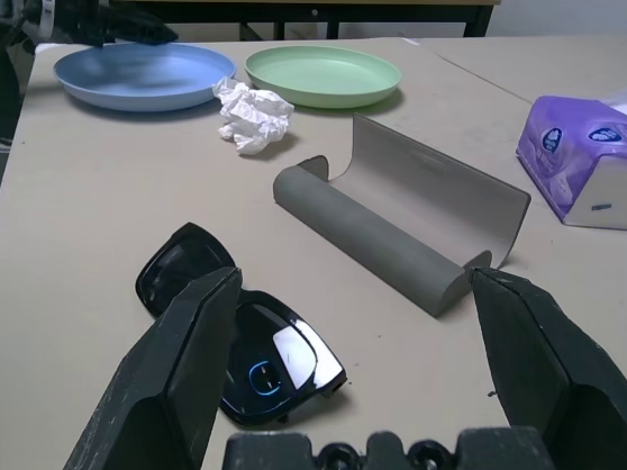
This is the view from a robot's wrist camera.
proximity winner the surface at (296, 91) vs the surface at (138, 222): the surface at (138, 222)
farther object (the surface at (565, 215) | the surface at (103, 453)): the surface at (565, 215)
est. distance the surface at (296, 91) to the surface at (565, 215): 28.3 centimetres
